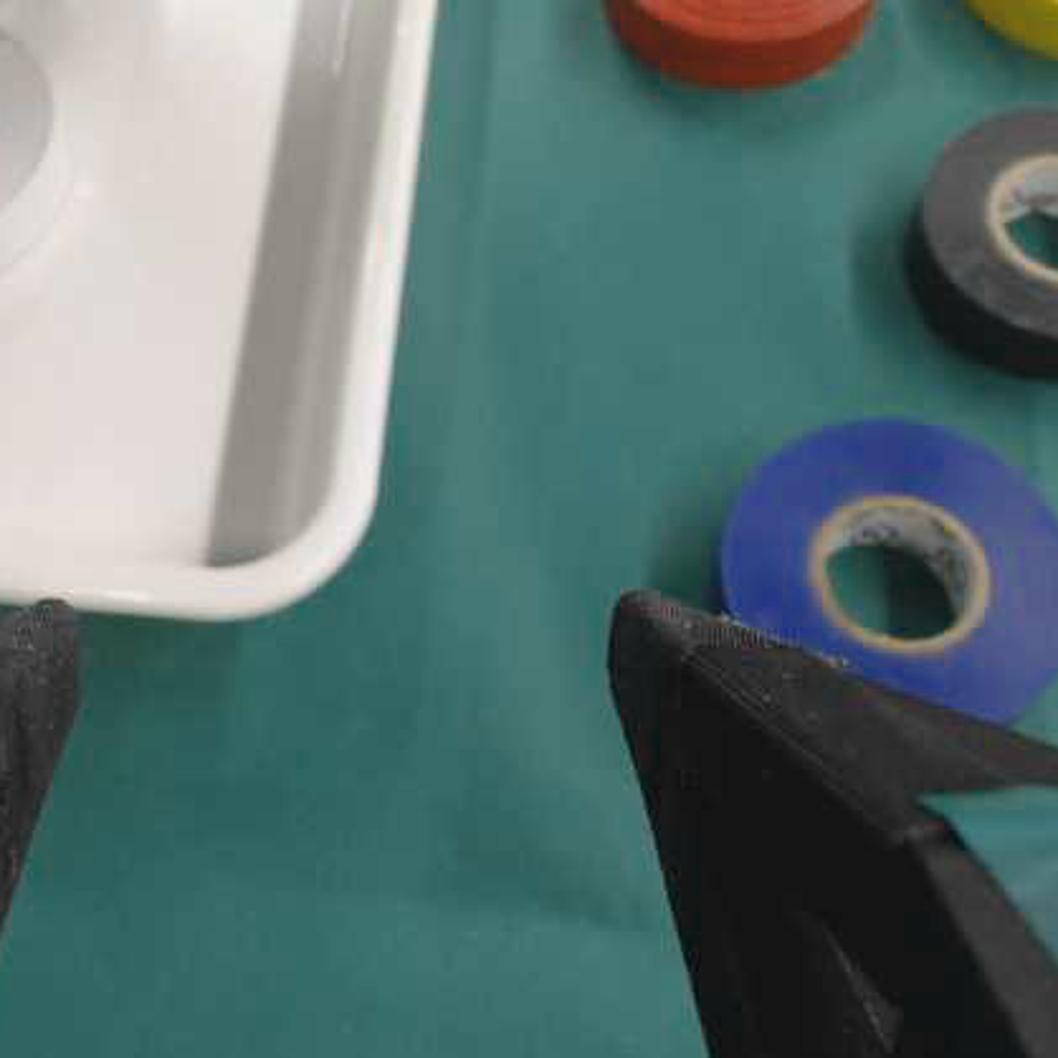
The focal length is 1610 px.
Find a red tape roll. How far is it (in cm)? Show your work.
Position in the image: (717, 31)
Edge pixels: (618, 34), (859, 34)
Span in pixels = 859 - 618 = 241 px
Real span ≈ 6.0 cm
Depth = focal length · real span / span in pixels = 1610 · 6.0 / 241 = 40.1 cm
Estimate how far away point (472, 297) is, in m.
0.395
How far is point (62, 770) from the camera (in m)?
0.352
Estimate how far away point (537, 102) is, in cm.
41.8
